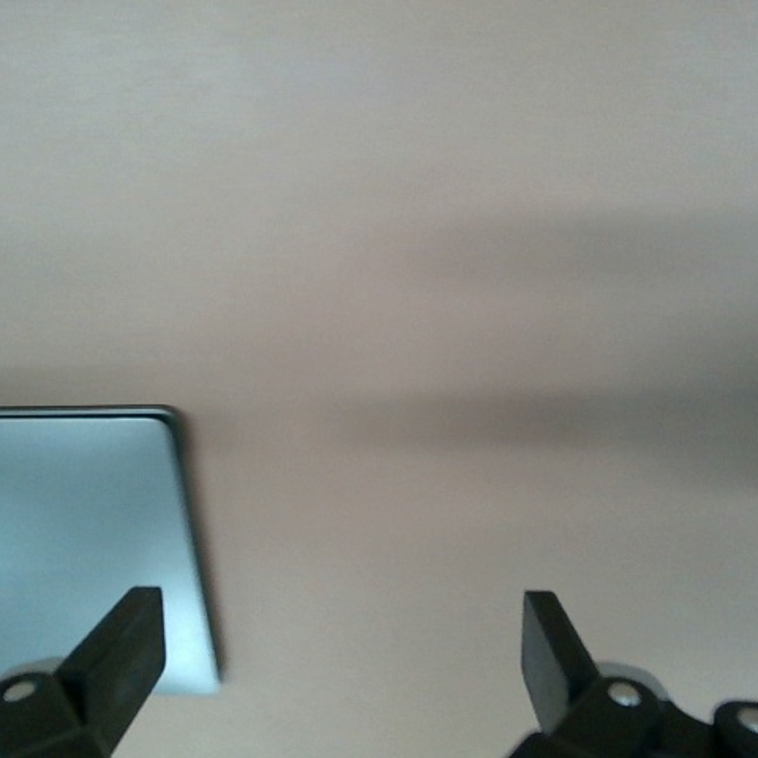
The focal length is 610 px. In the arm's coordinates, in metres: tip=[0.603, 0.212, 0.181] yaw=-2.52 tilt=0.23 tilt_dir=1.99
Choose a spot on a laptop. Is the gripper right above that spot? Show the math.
Laptop: at (26, 517)
Where the gripper would land: (381, 379)
Gap right in the image ~ -0.216 m
Gap up in the image ~ -0.087 m
Image right, in the arm's axes = (cos(yaw), sin(yaw)) = (cos(-2.52), sin(-2.52)) = (-0.813, -0.582)
Image up, in the arm's axes = (-sin(yaw), cos(yaw)) = (0.582, -0.813)
Move = gap right * image right + gap up * image up = -0.216 * (-0.813, -0.582) + (-0.087) * (0.582, -0.813) = (0.125, 0.196) m
Target = tip + move = (0.603, 0.212) + (0.125, 0.196) = (0.728, 0.408) m
Length of the move = sqrt(0.125**2 + 0.196**2) = 0.232 m
Lined up (within 0.02 m)? 0.232 >= 0.02, so no
